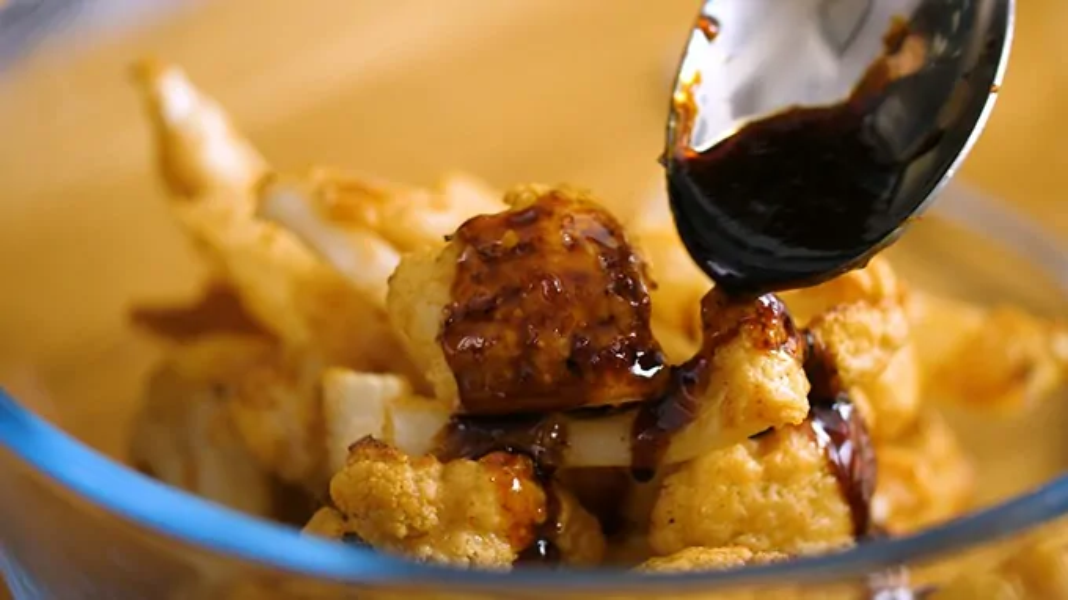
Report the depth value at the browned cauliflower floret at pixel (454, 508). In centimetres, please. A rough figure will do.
23
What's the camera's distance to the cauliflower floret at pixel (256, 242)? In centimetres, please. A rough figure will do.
30
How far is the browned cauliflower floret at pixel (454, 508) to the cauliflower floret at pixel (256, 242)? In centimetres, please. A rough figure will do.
8
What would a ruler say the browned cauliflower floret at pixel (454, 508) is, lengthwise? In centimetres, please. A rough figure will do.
3
